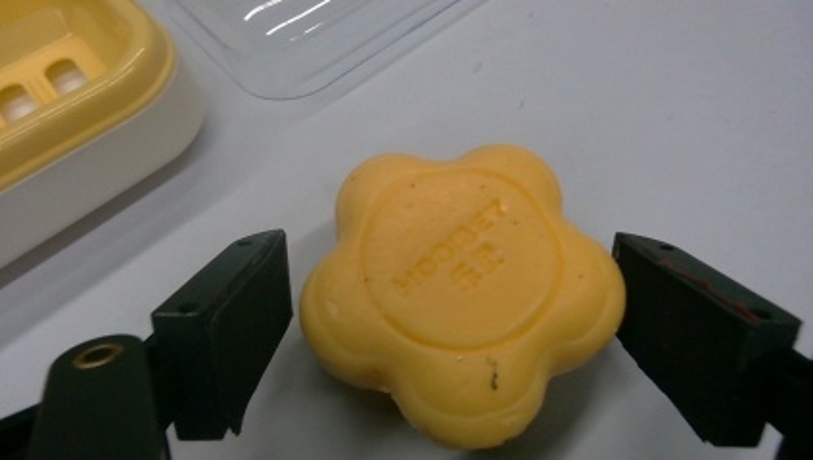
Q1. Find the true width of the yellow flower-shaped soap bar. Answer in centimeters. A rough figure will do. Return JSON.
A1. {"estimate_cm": 6}

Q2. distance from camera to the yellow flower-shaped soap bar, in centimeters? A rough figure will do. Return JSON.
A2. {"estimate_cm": 8}

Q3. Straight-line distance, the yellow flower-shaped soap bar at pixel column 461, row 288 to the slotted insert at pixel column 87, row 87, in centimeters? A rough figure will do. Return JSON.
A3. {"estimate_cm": 10}

